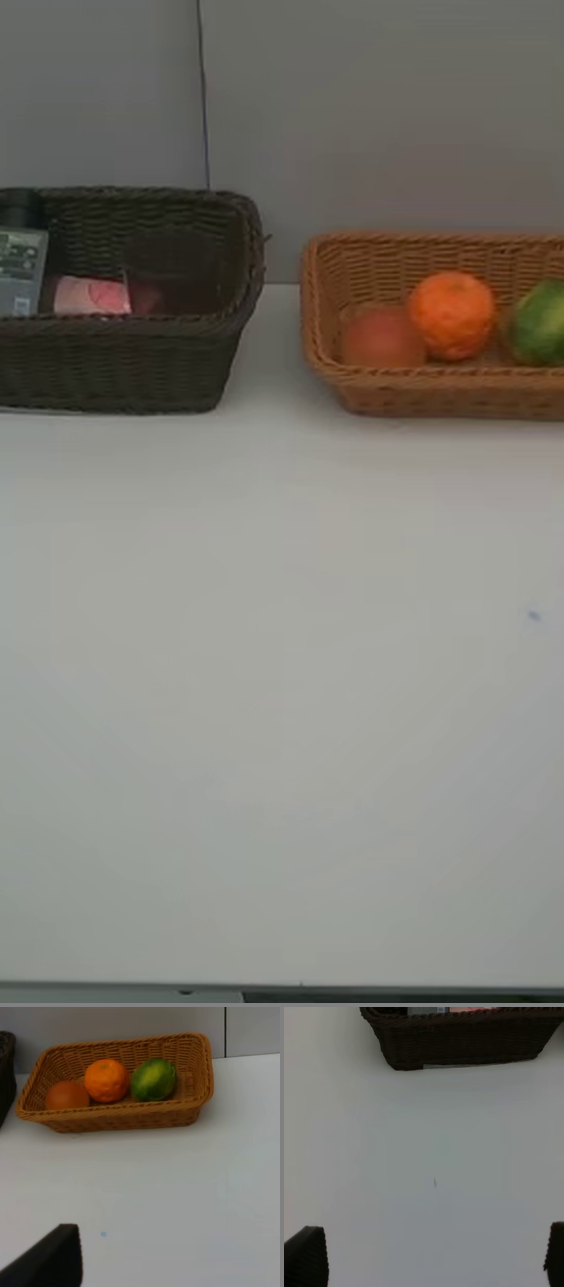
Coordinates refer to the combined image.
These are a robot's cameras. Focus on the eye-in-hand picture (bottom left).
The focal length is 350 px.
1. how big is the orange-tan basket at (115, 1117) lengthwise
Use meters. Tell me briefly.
Physically, the orange-tan basket at (115, 1117) is about 0.288 m in length.
